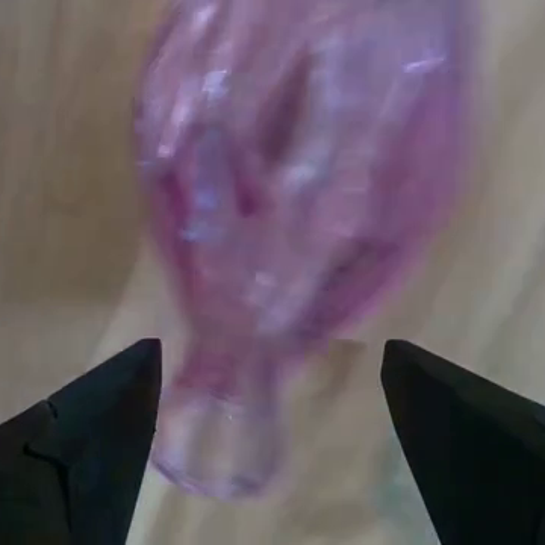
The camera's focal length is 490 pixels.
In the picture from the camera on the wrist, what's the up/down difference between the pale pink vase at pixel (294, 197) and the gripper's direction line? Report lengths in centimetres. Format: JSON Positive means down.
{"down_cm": -3.1}
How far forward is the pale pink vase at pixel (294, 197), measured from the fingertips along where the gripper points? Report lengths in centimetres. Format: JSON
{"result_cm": 3.1}
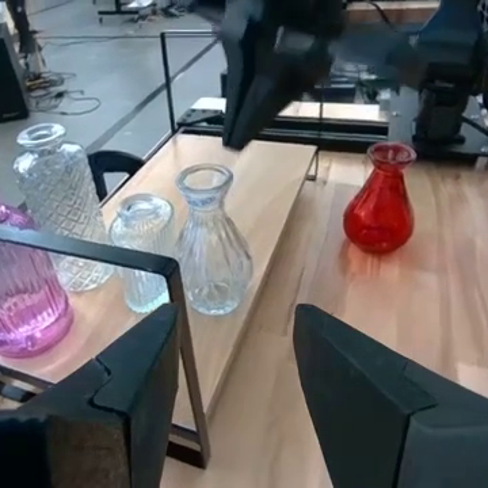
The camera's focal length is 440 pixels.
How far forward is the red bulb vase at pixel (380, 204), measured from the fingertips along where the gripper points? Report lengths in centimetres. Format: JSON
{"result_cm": 32.0}
